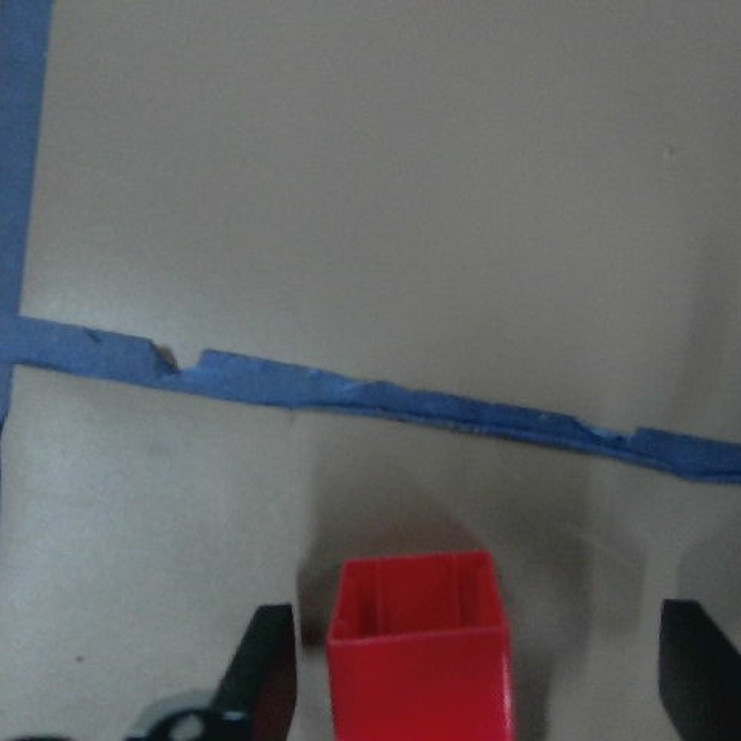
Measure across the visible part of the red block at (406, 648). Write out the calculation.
Real size ≈ 3.1 cm
Endpoints: (326, 652), (509, 644)
Size in the image = √((509 - 326)² + (652 - 644)²) = 183 px
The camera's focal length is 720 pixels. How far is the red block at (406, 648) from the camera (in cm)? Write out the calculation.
Depth = focal length × real size / size in the image = 720 × 3.1 / 183 = 12.2 cm
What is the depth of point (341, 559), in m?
0.152
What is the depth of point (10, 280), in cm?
14.3
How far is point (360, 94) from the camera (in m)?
0.139
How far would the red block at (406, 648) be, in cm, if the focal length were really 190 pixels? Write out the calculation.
Depth = focal length × real size / size in the image = 190 × 3.1 / 183 = 3.2 cm
